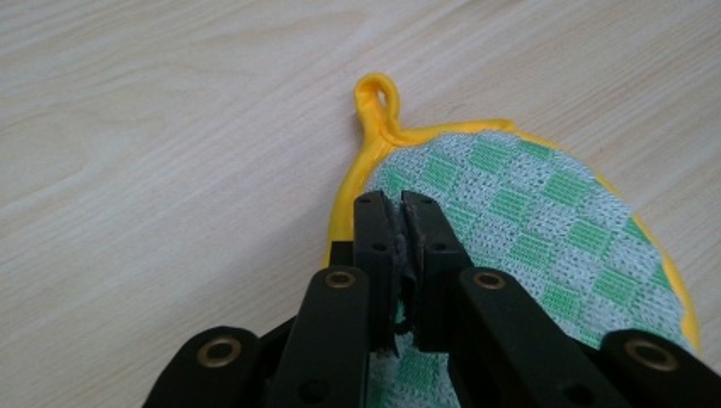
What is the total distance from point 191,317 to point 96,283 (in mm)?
35

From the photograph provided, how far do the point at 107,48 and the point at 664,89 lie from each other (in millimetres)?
240

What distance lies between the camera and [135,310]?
12.4 cm

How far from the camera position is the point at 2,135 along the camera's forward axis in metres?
0.14

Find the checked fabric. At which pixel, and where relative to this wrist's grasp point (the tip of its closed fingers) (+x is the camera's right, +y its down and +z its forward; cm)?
[526,221], offset (4.0, -0.2, -0.2)

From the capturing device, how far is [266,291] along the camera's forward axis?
0.421 feet

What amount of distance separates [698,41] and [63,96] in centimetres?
27.7

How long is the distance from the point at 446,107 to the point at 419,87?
14 mm

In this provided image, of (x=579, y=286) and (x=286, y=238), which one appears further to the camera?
(x=286, y=238)

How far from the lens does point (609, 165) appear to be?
0.497ft

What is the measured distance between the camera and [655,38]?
17.1 cm

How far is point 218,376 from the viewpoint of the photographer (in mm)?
54

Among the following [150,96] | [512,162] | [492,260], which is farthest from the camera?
[150,96]

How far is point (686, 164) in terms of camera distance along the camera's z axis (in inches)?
6.07

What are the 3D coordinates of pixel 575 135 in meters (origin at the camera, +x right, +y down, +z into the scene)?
(0.090, -0.029, 0.154)

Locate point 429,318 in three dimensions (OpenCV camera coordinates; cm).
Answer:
(1.5, 2.5, 8.0)

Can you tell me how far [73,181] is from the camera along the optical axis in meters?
0.14
